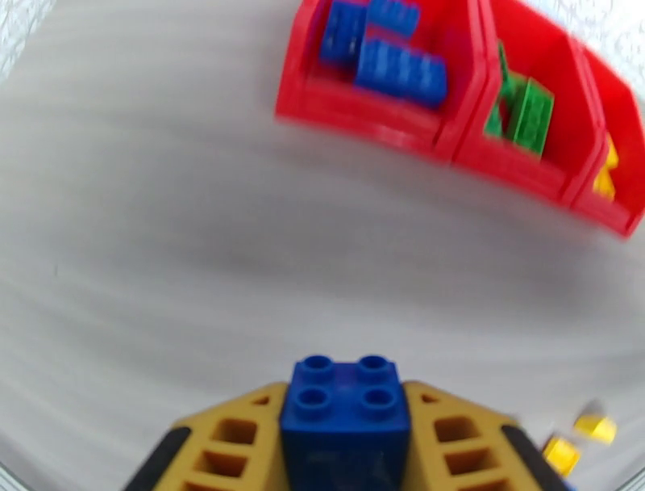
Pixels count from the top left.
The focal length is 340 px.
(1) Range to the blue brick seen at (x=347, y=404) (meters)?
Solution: 0.072 m
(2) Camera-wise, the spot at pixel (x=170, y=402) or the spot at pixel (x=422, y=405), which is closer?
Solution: The spot at pixel (x=422, y=405)
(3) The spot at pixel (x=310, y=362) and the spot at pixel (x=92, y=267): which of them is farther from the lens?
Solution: The spot at pixel (x=92, y=267)
